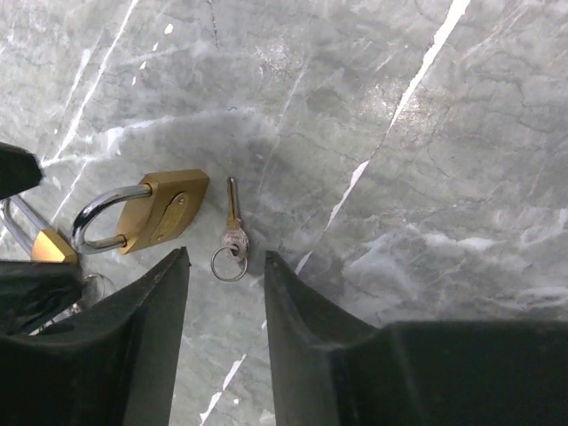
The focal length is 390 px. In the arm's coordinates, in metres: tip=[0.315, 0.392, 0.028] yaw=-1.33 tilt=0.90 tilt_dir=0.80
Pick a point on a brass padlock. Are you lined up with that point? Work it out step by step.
Brass padlock: pixel (165, 197)
Going straight down, the gripper lands at: (239, 253)
Error right in the picture ≈ -0.019 m
Error up in the picture ≈ 0.024 m
Picture right, in the arm's axes = (cos(yaw), sin(yaw)) = (cos(-1.33), sin(-1.33)) = (0.238, -0.971)
Picture up, in the arm's axes = (-sin(yaw), cos(yaw)) = (0.971, 0.238)
Move = error right × picture right + error up × picture up = -0.019 × (0.238, -0.971) + 0.024 × (0.971, 0.238) = (0.019, 0.024) m
Goal = tip + move = (0.315, 0.392) + (0.019, 0.024) = (0.334, 0.416) m
Length of the move = √(0.019² + 0.024²) = 0.031 m
Lined up (within 0.02 m)? 0.031 ≥ 0.02, so no
